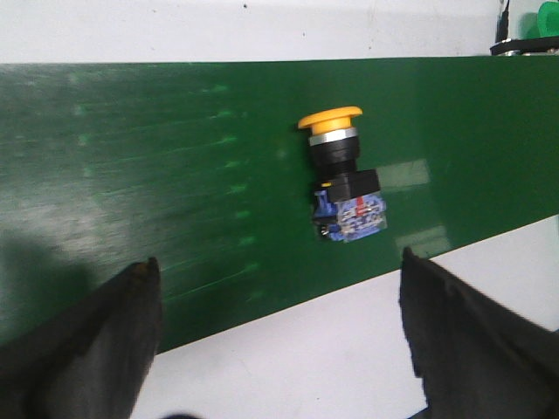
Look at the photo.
[request] What's the depth of the spot at pixel (x=250, y=232) in this frame?
[reply] 24 centimeters.
[request] By what amount is the spot at pixel (x=527, y=271) deeper than the spot at pixel (x=177, y=378)?
[reply] 17 centimeters.
[request] Depth check: which is nearer the camera, the spot at pixel (x=207, y=404) or the spot at pixel (x=253, y=310)?
[reply] The spot at pixel (x=253, y=310).
